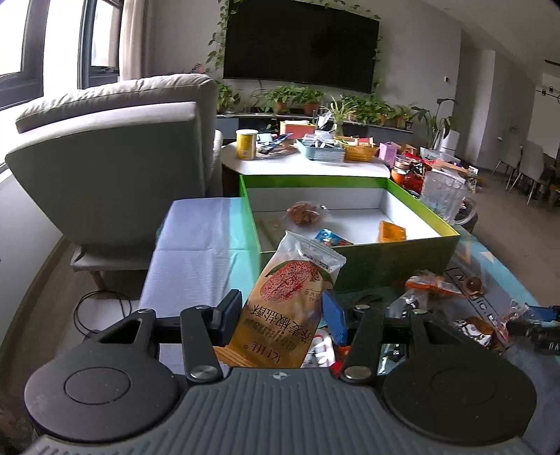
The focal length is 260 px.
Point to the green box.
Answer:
(385, 259)

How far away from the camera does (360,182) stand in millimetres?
462

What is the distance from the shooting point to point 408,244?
0.915 ft

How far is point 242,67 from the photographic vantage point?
7.072 ft

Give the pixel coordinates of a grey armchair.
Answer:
(115, 164)

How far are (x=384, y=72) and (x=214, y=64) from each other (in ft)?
6.115

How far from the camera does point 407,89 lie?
256.1 centimetres

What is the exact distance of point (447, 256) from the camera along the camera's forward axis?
0.314m

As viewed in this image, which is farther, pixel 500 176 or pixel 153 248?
pixel 500 176

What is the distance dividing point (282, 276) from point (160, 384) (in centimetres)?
10.8

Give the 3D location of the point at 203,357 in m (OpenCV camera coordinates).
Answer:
(-0.022, 0.035, 0.067)

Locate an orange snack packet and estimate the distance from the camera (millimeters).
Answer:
(285, 304), 139 millimeters

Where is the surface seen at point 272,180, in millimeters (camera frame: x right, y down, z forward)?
(-11, -89, 422)

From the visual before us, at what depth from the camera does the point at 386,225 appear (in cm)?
36.6

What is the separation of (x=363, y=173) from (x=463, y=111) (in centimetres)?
356.1

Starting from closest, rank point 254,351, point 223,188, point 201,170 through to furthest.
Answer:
1. point 254,351
2. point 201,170
3. point 223,188

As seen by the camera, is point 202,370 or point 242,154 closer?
point 202,370

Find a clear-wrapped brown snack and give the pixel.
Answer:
(304,213)

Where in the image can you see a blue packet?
(330, 238)

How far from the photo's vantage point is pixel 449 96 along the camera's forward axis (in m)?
2.686

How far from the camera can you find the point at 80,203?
0.581 m

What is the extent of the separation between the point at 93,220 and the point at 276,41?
7.746 ft
